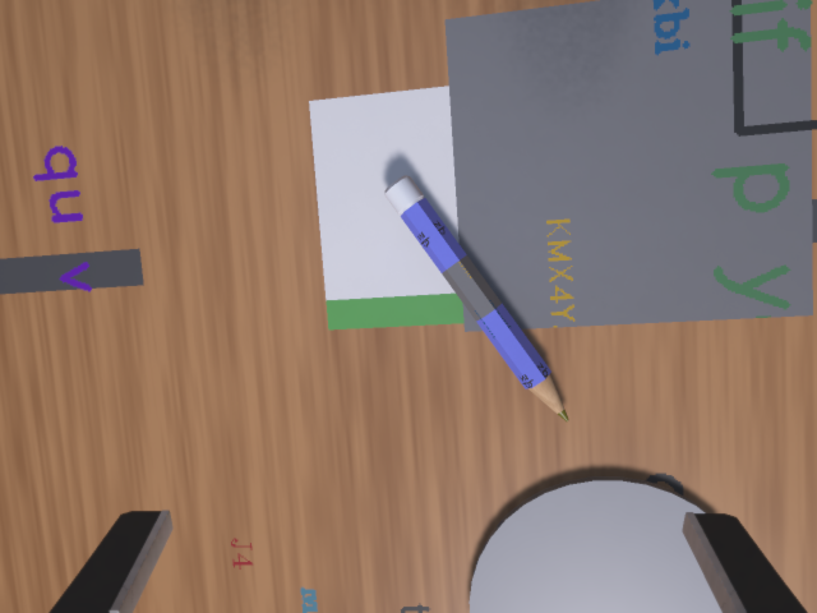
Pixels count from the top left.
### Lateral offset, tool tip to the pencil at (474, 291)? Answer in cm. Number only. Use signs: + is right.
1.6

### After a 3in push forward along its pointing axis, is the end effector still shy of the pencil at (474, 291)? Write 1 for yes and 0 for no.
1

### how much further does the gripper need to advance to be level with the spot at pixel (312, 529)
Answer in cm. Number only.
9.9

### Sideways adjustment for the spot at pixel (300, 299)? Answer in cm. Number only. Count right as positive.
-4.3

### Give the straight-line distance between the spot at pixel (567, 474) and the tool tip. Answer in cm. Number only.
12.3

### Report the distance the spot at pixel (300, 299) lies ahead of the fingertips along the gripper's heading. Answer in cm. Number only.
12.3

